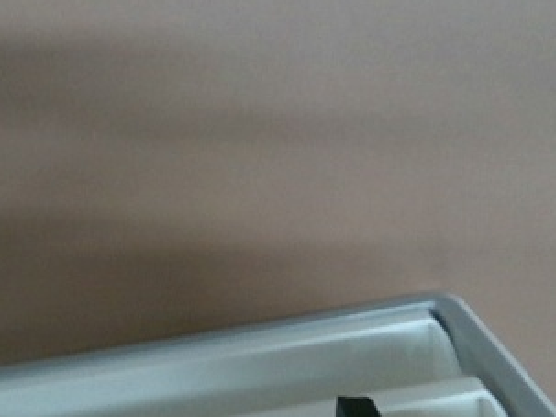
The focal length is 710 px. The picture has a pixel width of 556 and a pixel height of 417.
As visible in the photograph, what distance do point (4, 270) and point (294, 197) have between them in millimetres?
149

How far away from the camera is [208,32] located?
12.59 inches

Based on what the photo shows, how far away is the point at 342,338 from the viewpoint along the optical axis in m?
0.35

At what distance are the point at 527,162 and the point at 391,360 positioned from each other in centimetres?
11.7

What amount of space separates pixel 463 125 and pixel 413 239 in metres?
0.06

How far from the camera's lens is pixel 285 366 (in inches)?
13.80

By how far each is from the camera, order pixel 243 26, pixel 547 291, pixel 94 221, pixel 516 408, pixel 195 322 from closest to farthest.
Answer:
pixel 516 408, pixel 243 26, pixel 94 221, pixel 195 322, pixel 547 291

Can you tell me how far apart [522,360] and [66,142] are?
266mm

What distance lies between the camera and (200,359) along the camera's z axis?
34.7 centimetres

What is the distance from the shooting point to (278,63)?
1.083 ft

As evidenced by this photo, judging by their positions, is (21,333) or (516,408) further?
(21,333)

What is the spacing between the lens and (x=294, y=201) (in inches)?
13.99

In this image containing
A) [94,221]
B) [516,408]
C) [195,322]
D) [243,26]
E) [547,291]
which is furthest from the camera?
[547,291]

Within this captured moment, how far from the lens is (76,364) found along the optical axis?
0.35 meters

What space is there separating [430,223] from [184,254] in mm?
124

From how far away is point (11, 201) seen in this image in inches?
13.08

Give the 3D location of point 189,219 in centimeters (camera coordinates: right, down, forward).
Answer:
(-4.4, 0.5, 35.0)

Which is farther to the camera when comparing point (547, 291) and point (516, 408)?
point (547, 291)

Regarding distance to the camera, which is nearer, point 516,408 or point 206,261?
point 516,408

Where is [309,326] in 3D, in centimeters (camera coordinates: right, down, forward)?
(1.4, 5.7, 36.2)

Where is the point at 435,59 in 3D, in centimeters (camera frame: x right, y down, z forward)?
(7.3, -7.0, 34.1)

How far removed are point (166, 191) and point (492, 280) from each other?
17.4 cm

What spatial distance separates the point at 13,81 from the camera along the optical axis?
0.31 meters
